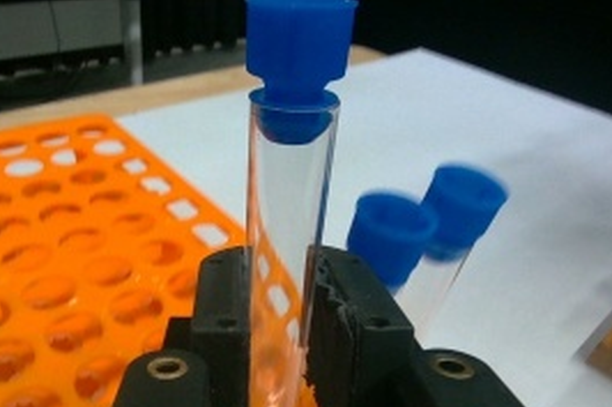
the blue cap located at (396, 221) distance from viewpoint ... 4 in
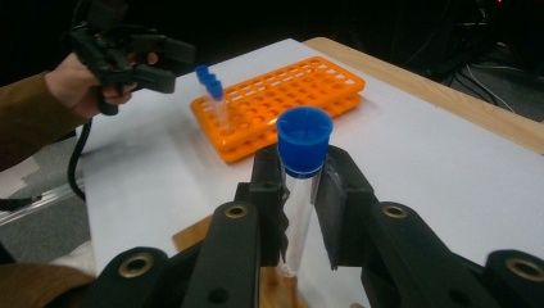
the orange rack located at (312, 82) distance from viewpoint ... 17 in
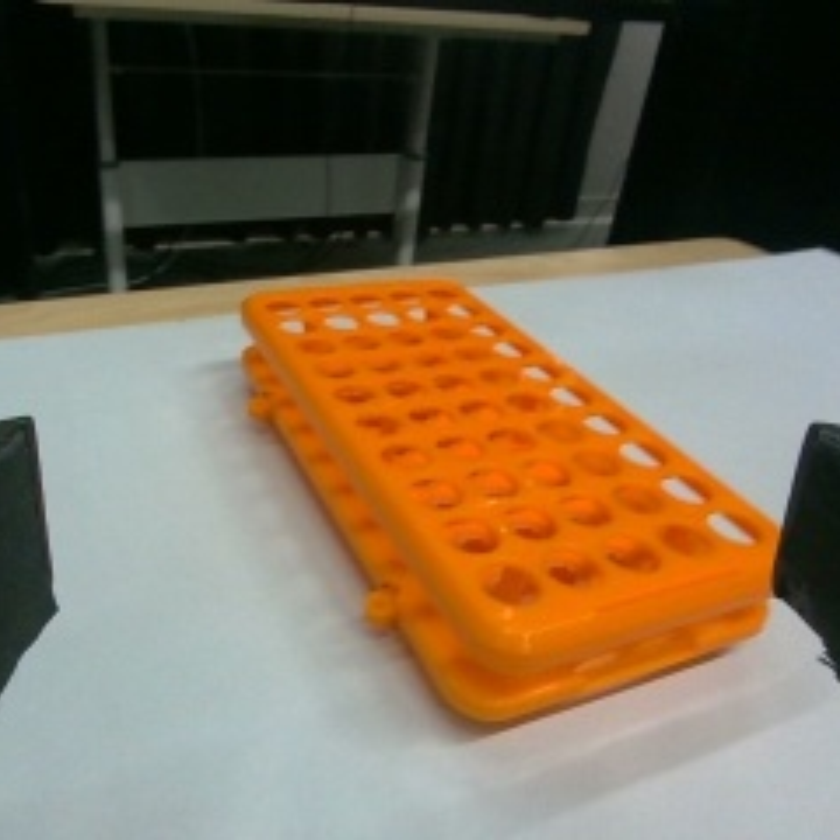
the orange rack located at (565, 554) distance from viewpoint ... 9 in
